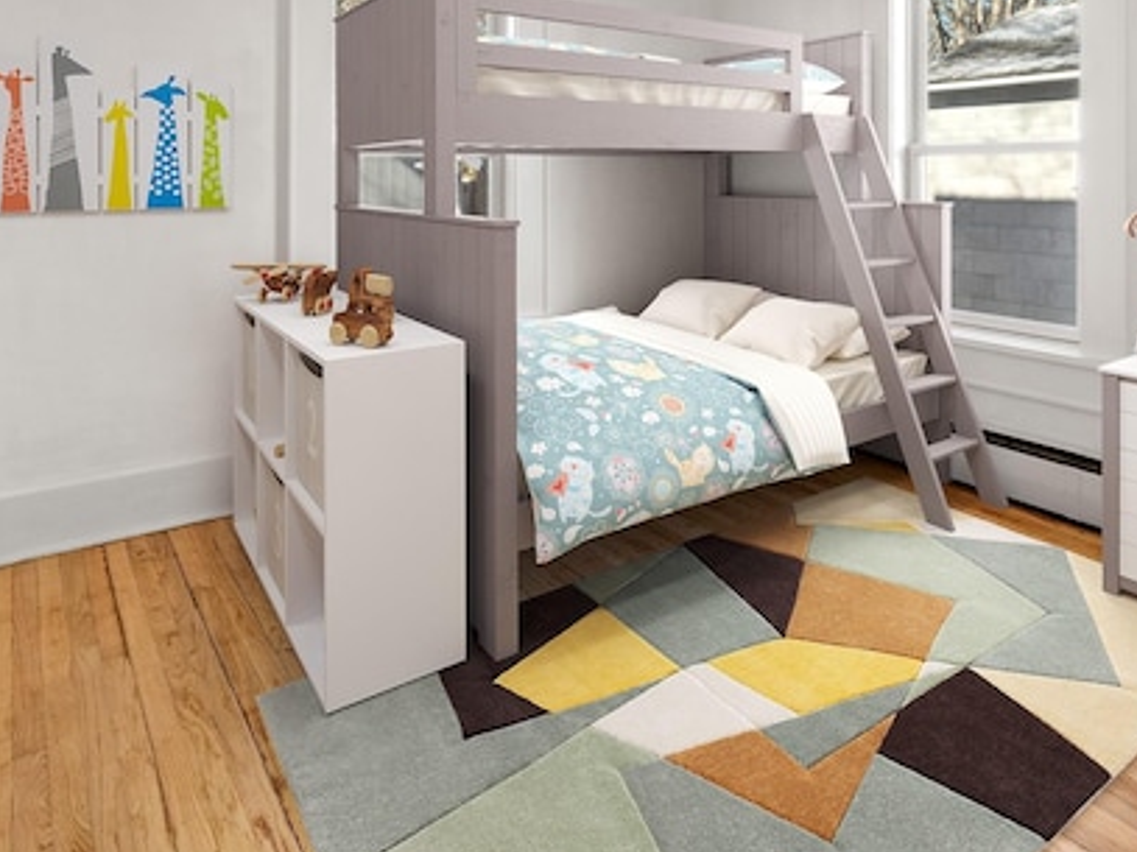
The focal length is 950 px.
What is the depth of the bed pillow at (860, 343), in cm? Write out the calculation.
Edge pixels: (830, 358), (910, 332)
Real size ≈ 31.6 cm
Apparent size = √((910 − 830)² + (358 − 332)²) = 84 px
Distance = focal length × real size ÷ apparent size = 950 × 31.6 ÷ 84 = 357.4 cm
